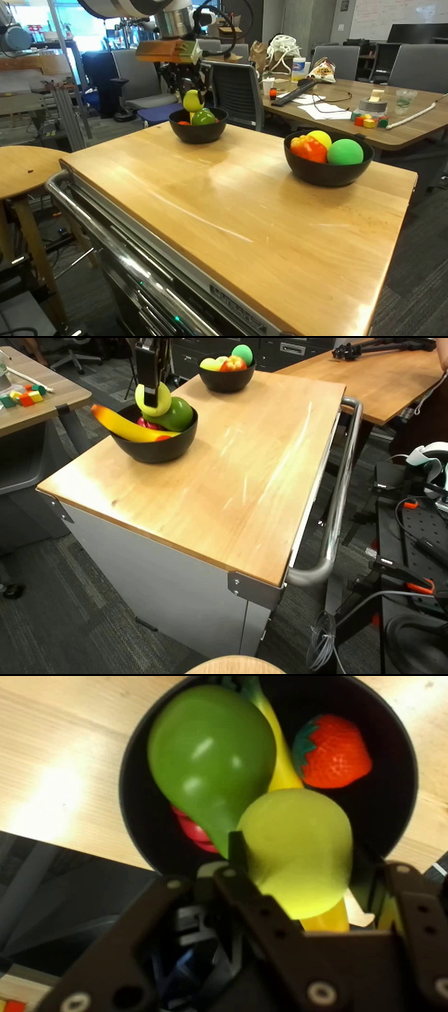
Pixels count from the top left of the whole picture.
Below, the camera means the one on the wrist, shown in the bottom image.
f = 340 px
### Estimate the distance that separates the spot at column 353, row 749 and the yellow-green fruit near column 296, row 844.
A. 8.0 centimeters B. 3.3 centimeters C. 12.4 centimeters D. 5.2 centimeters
C

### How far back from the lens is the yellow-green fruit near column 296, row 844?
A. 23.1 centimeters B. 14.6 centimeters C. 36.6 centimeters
B

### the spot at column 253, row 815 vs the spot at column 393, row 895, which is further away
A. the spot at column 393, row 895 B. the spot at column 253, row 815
B

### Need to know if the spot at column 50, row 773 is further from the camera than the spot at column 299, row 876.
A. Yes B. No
A

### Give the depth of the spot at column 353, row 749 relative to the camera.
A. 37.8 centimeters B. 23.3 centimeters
B

